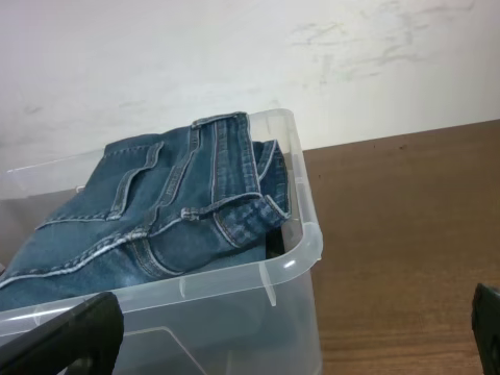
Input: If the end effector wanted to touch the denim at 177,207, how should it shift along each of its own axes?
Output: 0.080 m left, then 0.049 m down, then 0.152 m forward
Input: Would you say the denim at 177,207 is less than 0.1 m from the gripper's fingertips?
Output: No
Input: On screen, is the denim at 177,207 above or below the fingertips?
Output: Above
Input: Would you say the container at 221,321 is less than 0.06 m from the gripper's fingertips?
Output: No
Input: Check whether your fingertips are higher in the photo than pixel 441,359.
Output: Yes
